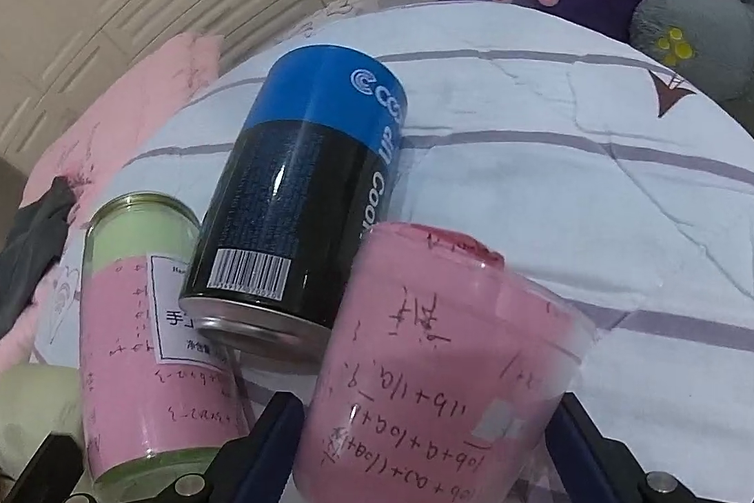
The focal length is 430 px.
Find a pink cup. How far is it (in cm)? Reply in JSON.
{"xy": [451, 361], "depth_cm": 8.5}
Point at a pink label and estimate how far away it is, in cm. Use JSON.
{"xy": [156, 386], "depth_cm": 11.4}
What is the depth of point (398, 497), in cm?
8.7
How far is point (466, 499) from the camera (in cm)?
9.0
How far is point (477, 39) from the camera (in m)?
0.20
